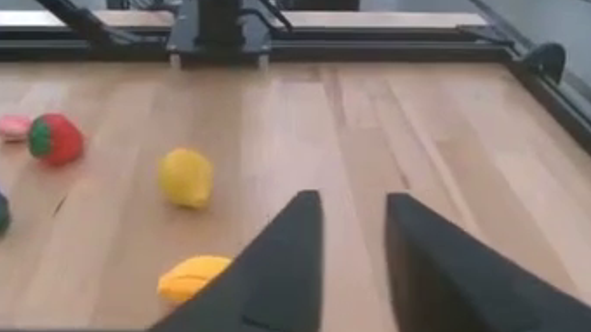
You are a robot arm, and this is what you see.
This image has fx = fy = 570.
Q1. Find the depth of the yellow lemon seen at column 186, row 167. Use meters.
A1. 0.442 meters

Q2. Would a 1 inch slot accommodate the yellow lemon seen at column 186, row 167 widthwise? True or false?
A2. false

